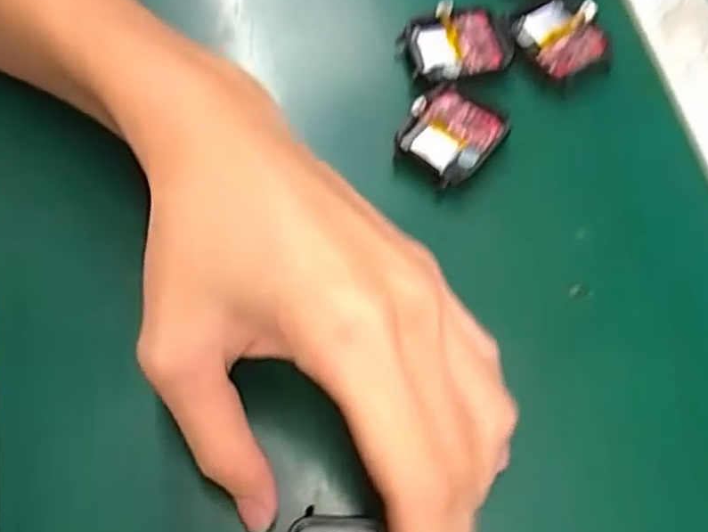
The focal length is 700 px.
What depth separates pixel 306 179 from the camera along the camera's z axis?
8.67 inches

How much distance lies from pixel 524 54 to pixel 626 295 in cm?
11.8

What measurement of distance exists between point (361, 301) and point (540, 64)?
0.185 meters

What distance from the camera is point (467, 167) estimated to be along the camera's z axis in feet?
0.952

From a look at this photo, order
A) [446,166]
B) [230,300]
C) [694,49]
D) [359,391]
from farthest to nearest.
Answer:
[694,49] > [446,166] > [230,300] > [359,391]

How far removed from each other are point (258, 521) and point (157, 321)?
75 mm

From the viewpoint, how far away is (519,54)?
0.321 metres

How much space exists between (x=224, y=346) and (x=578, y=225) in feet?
0.524

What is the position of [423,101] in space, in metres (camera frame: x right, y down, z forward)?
(0.029, -0.069, 0.298)

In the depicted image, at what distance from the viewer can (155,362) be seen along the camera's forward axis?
0.201m

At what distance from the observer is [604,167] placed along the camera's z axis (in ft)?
0.956

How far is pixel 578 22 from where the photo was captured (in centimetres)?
32.4

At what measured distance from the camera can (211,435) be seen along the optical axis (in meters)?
0.209

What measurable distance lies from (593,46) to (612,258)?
101mm

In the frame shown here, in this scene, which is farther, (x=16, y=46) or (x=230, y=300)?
(x=16, y=46)

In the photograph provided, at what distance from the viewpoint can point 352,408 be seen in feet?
0.589

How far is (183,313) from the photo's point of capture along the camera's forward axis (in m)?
0.202

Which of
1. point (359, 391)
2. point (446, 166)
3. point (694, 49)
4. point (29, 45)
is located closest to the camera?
point (359, 391)

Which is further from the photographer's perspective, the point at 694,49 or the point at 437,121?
the point at 694,49

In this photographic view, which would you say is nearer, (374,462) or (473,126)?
(374,462)

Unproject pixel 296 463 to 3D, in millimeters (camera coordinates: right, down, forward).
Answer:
(-21, 73, 252)

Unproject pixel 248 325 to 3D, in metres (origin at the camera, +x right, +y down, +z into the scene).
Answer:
(-0.031, 0.018, 0.201)

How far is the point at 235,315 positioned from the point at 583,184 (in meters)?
0.164
